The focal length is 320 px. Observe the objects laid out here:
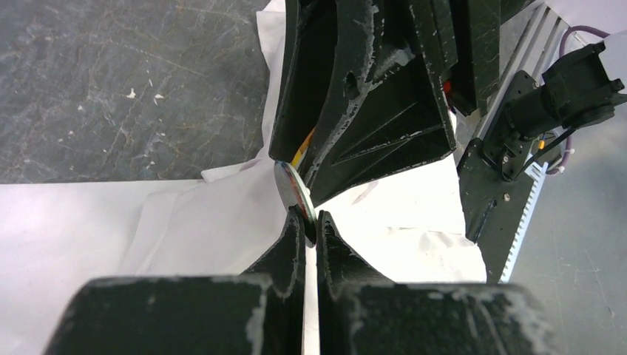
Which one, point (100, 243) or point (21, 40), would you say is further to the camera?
point (21, 40)

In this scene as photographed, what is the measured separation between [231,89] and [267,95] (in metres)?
0.04

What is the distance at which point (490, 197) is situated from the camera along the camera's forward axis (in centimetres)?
43.7

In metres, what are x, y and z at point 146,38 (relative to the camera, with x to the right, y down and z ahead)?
(-0.186, -0.152, 0.342)

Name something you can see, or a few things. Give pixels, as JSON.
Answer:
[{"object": "thin grey disc", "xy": [293, 191]}]

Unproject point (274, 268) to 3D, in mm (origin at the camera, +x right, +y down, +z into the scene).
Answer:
(-11, 23, 83)

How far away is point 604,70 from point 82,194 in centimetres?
55.2

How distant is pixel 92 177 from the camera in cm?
29.2

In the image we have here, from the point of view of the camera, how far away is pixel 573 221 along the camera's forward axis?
0.48 meters

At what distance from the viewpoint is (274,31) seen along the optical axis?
1.291 ft

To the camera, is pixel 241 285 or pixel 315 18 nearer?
pixel 241 285

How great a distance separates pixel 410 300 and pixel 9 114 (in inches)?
15.22

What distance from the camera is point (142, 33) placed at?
342 mm

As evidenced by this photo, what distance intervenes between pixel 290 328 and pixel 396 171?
0.369ft

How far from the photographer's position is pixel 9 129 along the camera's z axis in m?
0.28

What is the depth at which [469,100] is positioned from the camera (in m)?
0.13

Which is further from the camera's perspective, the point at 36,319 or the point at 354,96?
the point at 36,319

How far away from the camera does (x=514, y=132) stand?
18.51 inches
